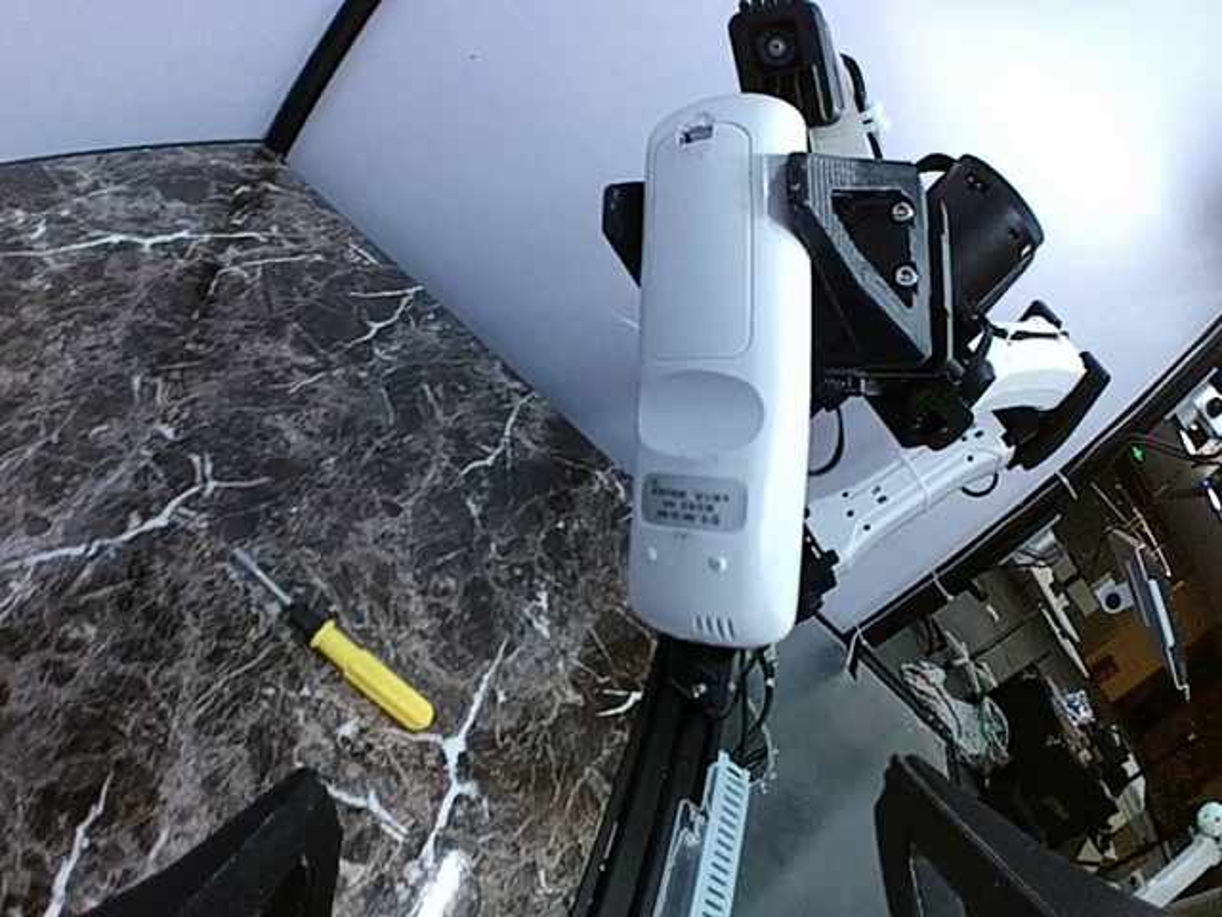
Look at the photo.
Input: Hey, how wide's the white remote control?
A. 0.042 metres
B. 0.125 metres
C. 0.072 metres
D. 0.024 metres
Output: A
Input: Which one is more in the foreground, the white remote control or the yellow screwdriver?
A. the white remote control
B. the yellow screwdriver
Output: A
